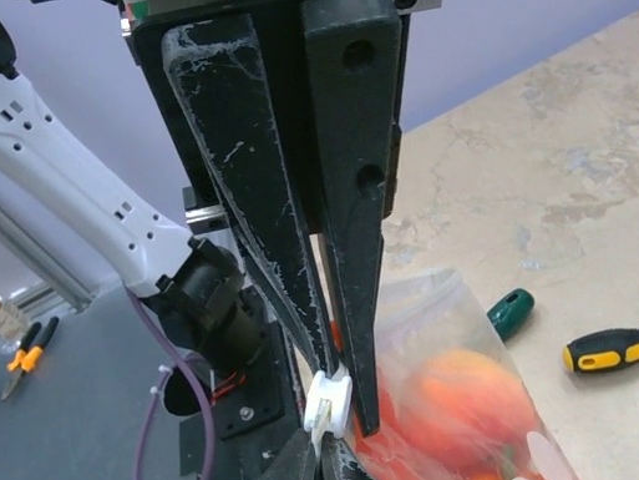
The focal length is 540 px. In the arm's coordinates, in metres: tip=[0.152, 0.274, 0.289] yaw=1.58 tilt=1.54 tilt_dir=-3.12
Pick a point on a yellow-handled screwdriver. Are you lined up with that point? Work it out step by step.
Yellow-handled screwdriver: pixel (609, 350)
Spot straight below the gripper: below the image
Offset right in the image ≈ 0.124 m
Offset up in the image ≈ 0.178 m
Image right, in the arm's axes = (cos(yaw), sin(yaw)) = (cos(1.58), sin(1.58)) = (-0.009, 1.000)
Image up, in the arm's axes = (-sin(yaw), cos(yaw)) = (-1.000, -0.009)
Move = offset right × image right + offset up × image up = 0.124 × (-0.009, 1.000) + 0.178 × (-1.000, -0.009) = (-0.179, 0.122) m
Goal = tip + move = (0.152, 0.274) + (-0.179, 0.122) = (-0.027, 0.396) m
Length of the move = √((-0.179)² + 0.122²) = 0.217 m
Lined up (within 0.02 m)? 0.217 ≥ 0.02, so no
